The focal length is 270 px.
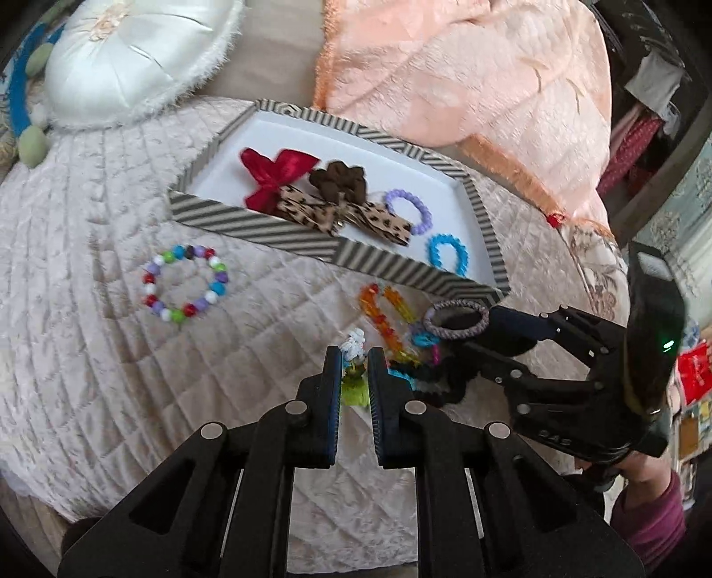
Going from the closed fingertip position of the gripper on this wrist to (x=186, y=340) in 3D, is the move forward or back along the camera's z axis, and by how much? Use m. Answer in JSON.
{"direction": "forward", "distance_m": 0.026}

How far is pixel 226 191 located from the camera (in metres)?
0.234

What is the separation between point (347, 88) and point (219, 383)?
0.465 m

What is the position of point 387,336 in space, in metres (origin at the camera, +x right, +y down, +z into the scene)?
(0.027, 0.035, 0.211)

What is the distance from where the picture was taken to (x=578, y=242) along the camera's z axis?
0.559 metres

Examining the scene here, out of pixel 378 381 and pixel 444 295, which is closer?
pixel 378 381

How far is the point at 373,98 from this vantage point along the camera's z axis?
397 millimetres

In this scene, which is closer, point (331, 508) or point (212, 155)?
point (331, 508)

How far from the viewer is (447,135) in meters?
0.426

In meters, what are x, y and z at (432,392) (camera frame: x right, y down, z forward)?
(0.060, 0.076, 0.191)

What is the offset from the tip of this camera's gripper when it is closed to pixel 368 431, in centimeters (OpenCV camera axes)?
(1.1, 5.9, 3.6)

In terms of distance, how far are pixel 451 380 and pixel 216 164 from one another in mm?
306

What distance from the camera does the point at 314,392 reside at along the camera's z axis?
0.281 feet

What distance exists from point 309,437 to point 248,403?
0.331 feet

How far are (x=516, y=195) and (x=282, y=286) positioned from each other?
60.1cm

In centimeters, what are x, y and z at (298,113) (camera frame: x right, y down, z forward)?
(-7.4, -24.6, 31.6)

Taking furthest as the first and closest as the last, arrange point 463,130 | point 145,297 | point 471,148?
point 471,148
point 463,130
point 145,297

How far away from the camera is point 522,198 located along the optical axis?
54.9 cm

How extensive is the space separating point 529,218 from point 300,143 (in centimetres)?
47.6

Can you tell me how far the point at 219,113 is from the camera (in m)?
0.318

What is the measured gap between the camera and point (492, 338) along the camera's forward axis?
0.212 meters

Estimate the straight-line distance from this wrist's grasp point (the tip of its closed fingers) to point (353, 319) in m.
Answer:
0.083

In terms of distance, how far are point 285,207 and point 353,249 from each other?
0.203 ft

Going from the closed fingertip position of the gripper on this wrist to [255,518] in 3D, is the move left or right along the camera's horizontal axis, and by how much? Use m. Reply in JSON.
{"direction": "left", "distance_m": 0.019}

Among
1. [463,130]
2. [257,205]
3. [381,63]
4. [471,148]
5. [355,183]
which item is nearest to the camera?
[257,205]

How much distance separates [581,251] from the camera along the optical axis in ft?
1.797

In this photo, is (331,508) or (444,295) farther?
(444,295)
